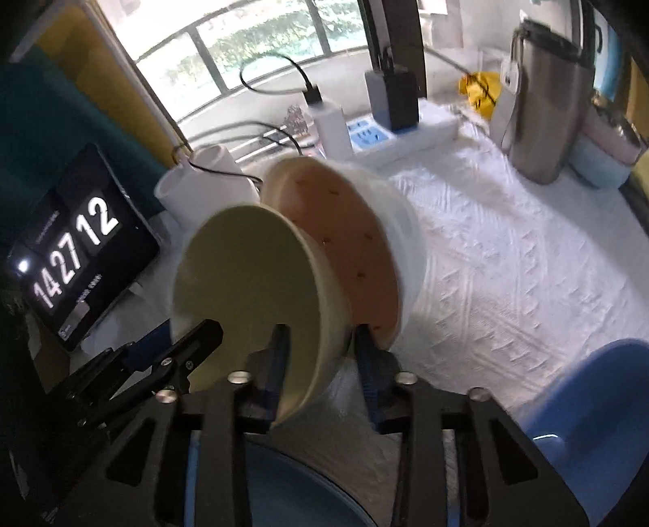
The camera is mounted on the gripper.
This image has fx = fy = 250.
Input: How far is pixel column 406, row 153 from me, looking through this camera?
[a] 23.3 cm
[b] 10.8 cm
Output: a
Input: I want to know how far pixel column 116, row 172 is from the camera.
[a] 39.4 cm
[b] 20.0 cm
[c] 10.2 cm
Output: b
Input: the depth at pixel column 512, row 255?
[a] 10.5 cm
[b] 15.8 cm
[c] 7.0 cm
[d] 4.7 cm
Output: b
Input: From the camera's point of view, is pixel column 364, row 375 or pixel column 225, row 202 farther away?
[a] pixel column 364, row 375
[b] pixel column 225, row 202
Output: b
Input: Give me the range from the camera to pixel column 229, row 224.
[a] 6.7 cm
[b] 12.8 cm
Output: b
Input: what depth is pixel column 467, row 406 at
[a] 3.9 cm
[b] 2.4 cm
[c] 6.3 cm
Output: c
